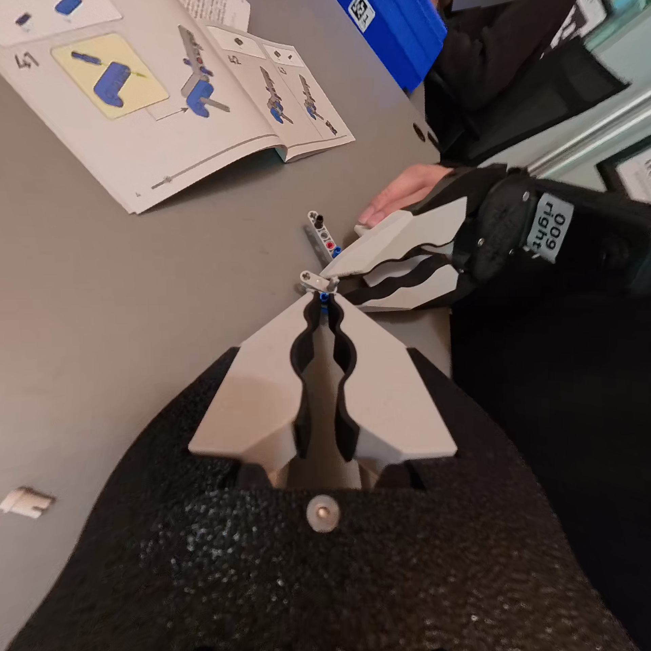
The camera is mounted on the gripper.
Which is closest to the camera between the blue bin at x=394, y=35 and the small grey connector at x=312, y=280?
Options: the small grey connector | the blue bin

the small grey connector

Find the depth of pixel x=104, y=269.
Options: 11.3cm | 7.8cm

11.3cm

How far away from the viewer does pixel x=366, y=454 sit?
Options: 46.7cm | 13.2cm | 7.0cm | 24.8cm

7.0cm

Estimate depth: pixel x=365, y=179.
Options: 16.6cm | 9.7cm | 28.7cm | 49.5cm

28.7cm

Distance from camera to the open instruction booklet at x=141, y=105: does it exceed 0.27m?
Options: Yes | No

No

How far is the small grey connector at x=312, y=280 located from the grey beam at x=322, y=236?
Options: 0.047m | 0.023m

0.047m

